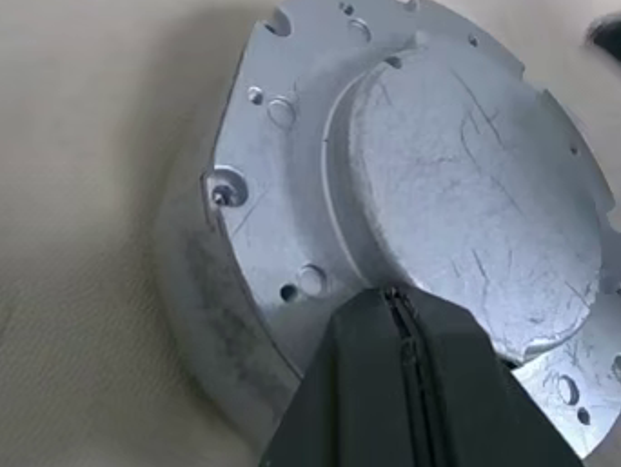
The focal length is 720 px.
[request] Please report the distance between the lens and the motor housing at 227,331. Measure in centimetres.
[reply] 10.3
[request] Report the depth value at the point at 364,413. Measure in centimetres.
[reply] 6.6
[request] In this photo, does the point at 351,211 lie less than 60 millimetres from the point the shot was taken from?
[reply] nope
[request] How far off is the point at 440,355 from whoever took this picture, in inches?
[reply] 2.9
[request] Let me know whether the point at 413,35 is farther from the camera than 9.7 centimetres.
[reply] yep
